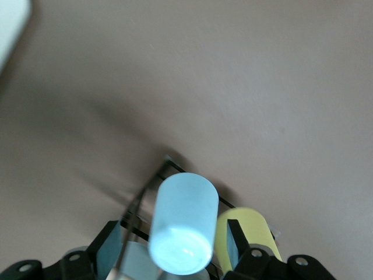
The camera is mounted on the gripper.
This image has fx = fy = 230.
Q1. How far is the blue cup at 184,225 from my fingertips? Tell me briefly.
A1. The blue cup at 184,225 is located 3.5 cm from the end effector's fingertips.

